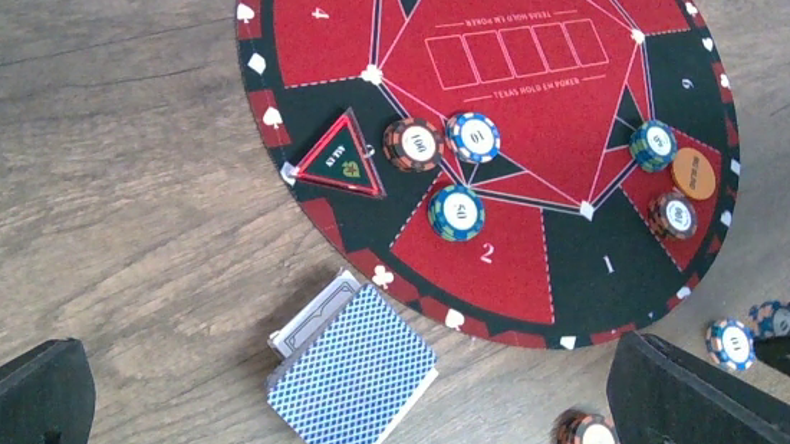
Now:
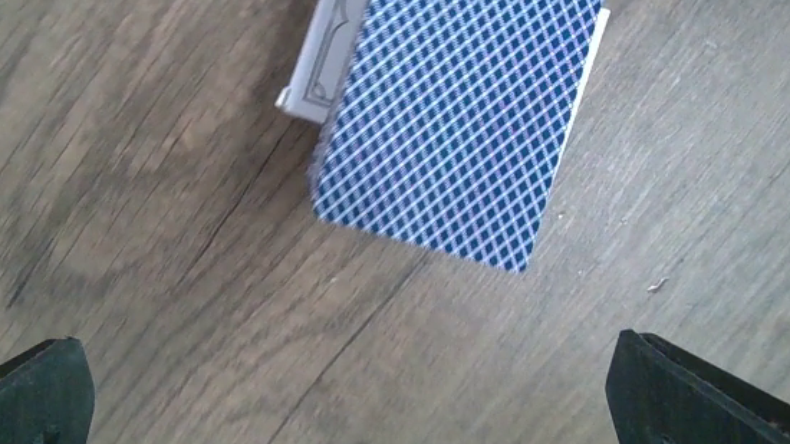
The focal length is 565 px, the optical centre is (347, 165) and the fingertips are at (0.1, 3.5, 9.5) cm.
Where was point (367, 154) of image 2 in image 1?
[304, 382]
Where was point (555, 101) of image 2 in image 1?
[394, 401]
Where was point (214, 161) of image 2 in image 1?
[219, 347]
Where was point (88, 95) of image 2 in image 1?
[180, 280]
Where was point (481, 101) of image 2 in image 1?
[363, 385]
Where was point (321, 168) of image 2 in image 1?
[279, 378]
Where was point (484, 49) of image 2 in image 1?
[375, 362]
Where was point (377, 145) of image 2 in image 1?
[309, 381]
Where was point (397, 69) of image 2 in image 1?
[335, 351]
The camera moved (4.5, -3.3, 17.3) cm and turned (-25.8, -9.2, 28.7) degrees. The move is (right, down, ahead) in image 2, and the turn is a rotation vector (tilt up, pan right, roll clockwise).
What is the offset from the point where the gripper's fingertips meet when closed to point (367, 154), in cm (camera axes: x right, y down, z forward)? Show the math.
Same point in image 1: (304, 382)
Lens distortion: small
Corrected for the turn = (304, 382) rotated by (25.8, 9.2, -28.7) degrees = (435, 100)
Shift in x = 435 - 367 = 68 px
Pixels from centre = 435 - 347 = 88 px
Depth = (focal length * move right - pixels from centre * move ahead) / shift = (565 * 4.5 - 88 * 17.3) / 68 = (2542.5 - 1522.4) / 68 = 1020.1 / 68 = 15.0 cm
Right of the camera = (x - centre x) * depth / focal length = (367 - 347) * 15.0 / 565 = 0.5 cm
Down from the camera = (y - centre y) * depth / focal length = (154 - 165) * 15.0 / 565 = -0.3 cm
From the fingertips = (right, down, depth) - fingertips = (0.5, -0.3, 15.0) - (0.1, 3.5, 9.5) = (0.4, -3.8, 5.5) cm
If I closed now, would that point be between the fingertips? no
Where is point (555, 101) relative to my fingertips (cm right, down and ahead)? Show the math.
Same point in image 1: (394, 401)
Lens distortion: small
Corrected for the turn = (394, 401) rotated by (25.8, 9.2, -28.7) degrees = (523, 75)
Shift in x = 523 - 555 = -32 px
Pixels from centre = 523 - 347 = 176 px
Depth = (focal length * move right - pixels from centre * move ahead) / shift = (565 * 4.5 - 176 * 17.3) / (-32) = (2542.5 - 3044.8) / (-32) = -502.3 / (-32) = 15.7 cm
Right of the camera = (x - centre x) * depth / focal length = (555 - 347) * 15.7 / 565 = 5.8 cm
Down from the camera = (y - centre y) * depth / focal length = (101 - 165) * 15.7 / 565 = -1.8 cm
From the fingertips = (right, down, depth) - fingertips = (5.8, -1.8, 15.7) - (0.1, 3.5, 9.5) = (5.7, -5.3, 6.2) cm
If I closed now, would that point be between the fingertips? no
